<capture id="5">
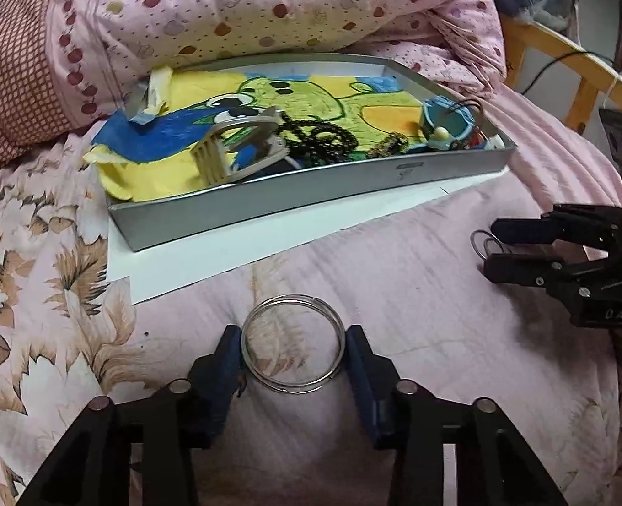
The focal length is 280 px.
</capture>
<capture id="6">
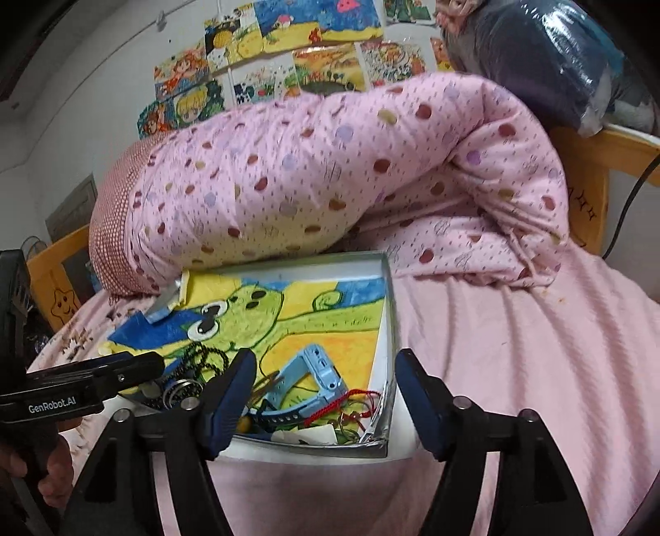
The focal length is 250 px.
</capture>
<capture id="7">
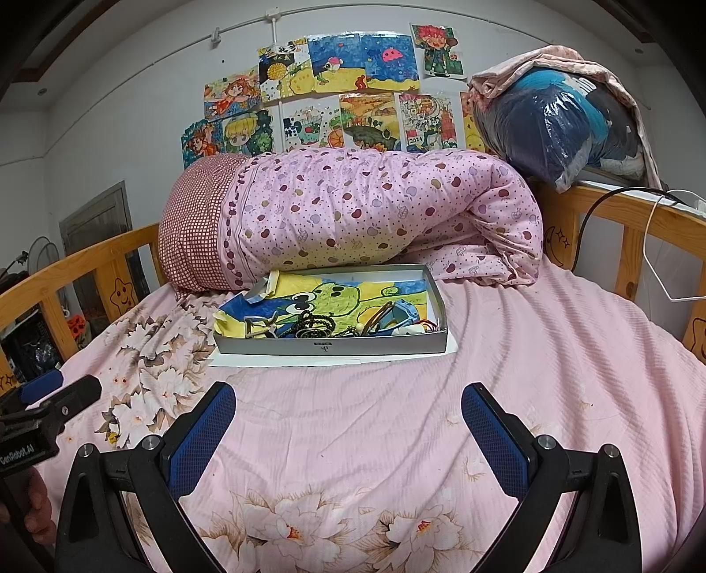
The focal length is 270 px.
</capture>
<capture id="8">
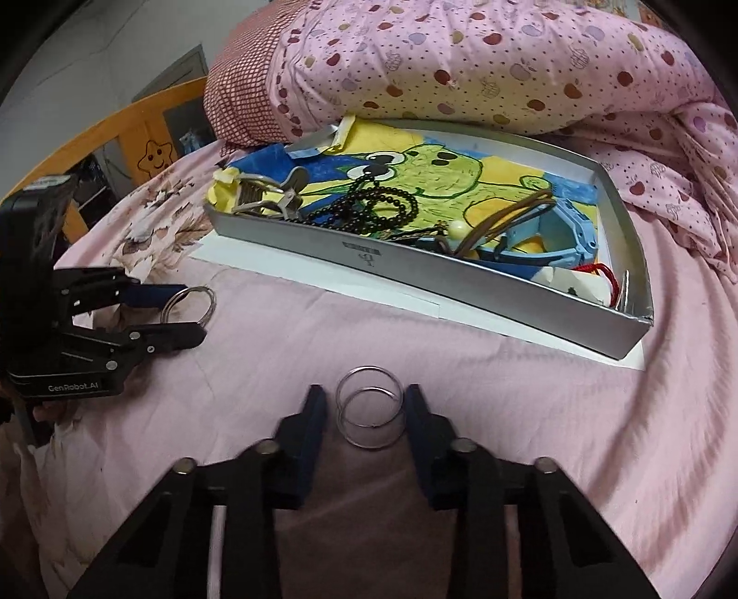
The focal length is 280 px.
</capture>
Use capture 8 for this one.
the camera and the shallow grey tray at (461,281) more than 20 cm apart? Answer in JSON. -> {"result": false}
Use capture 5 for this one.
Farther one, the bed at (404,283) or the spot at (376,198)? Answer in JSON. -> {"result": "spot at (376,198)"}
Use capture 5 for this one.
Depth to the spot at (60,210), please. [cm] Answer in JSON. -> {"result_cm": 13.1}
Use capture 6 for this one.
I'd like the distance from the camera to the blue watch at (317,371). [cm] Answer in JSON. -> {"result_cm": 17.1}
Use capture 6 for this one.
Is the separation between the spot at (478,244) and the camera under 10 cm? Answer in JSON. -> {"result": false}
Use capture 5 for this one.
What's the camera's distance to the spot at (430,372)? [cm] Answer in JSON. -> {"result_cm": 11.0}
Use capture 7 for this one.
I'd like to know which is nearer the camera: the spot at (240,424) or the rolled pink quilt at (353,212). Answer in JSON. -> {"result": "spot at (240,424)"}
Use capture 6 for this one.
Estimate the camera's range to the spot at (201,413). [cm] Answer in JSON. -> {"result_cm": 6.8}
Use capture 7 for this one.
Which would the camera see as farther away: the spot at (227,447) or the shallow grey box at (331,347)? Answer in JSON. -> {"result": "shallow grey box at (331,347)"}
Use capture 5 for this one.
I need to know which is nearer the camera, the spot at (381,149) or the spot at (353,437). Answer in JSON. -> {"result": "spot at (353,437)"}
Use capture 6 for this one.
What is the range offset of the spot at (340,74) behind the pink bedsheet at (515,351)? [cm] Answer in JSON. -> {"result_cm": 56.5}
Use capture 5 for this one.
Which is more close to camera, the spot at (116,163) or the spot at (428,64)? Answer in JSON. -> {"result": "spot at (116,163)"}
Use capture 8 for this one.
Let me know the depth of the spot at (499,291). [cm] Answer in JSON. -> {"result_cm": 12.3}
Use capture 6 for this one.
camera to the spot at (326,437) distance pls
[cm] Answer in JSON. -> {"result_cm": 13.3}
